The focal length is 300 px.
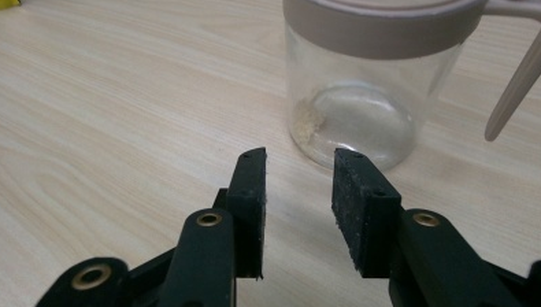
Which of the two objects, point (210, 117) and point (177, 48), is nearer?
point (210, 117)

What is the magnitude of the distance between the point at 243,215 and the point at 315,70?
78 millimetres

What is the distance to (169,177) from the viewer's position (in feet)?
0.58

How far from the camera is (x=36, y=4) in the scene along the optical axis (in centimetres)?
33.4

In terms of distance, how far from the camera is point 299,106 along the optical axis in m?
0.15

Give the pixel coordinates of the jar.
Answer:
(367, 92)

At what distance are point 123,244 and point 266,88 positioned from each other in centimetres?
13.6

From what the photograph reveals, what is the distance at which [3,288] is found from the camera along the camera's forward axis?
0.481ft

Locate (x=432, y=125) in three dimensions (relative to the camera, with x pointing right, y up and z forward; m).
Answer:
(0.102, 0.018, 0.186)

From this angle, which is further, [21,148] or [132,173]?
[21,148]

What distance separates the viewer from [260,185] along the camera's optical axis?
7.7cm

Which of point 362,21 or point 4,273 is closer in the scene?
point 362,21

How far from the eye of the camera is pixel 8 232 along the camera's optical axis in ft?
0.54

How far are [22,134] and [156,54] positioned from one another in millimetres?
115

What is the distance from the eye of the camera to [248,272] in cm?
7.7

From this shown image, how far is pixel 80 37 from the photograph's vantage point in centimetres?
28.3

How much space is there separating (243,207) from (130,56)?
238mm

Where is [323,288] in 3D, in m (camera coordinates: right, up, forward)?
(0.024, -0.061, 0.134)
